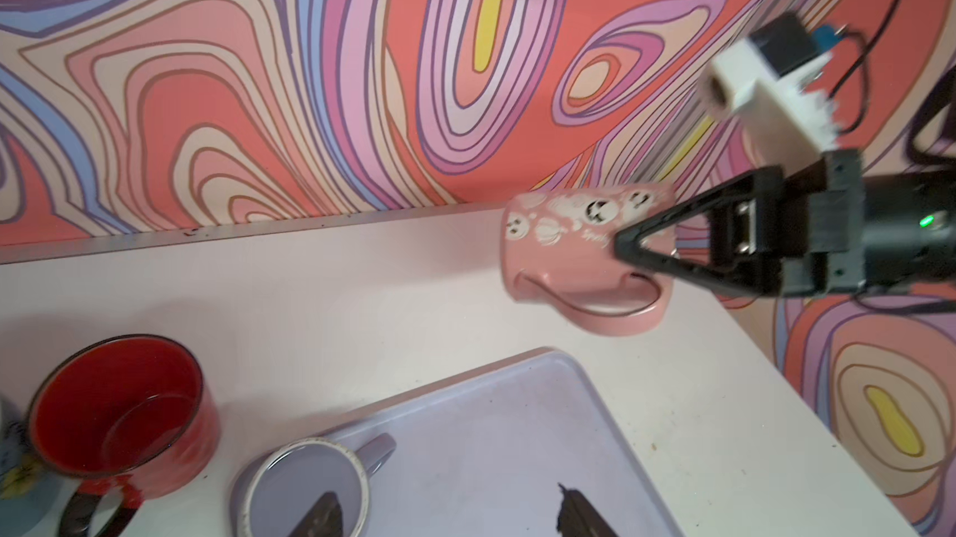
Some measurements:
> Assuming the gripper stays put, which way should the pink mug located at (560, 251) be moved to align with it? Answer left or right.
left
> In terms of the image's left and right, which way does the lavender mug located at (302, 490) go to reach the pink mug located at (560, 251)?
right
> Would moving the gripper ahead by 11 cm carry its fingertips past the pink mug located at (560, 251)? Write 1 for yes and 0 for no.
0
